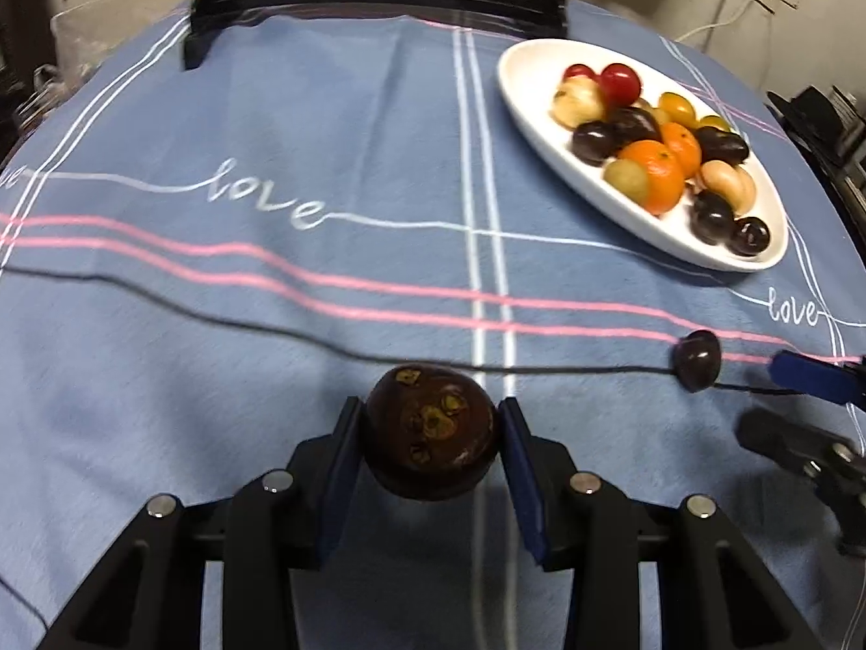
direct distance the wrinkled brown fruit @ (428, 424)–the red round fruit @ (619, 83)	23.5 centimeters
the wrinkled brown fruit @ (428, 424)_width	3.9 centimeters
the red round fruit @ (619, 83)/the white plate closer to camera	the red round fruit
the wrinkled brown fruit @ (428, 424) distance to camera	10.6 centimeters
